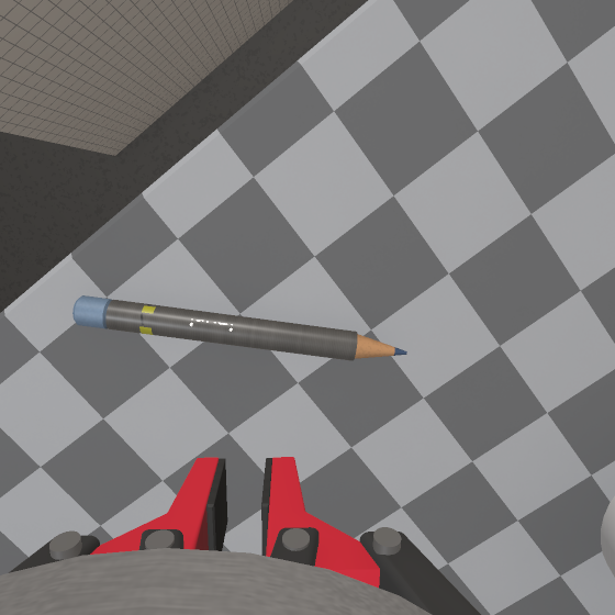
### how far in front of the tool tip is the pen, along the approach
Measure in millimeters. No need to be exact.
approx. 43 mm

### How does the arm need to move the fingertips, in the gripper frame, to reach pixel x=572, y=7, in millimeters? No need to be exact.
right: 90 mm; up: 116 mm; forward: 51 mm

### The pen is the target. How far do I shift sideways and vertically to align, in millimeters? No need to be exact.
left: 9 mm; up: 25 mm

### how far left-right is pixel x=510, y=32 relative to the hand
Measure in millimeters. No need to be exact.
right: 73 mm

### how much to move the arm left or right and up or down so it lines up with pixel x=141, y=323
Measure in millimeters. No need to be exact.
left: 35 mm; up: 27 mm

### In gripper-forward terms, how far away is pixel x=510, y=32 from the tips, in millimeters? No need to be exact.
approx. 51 mm

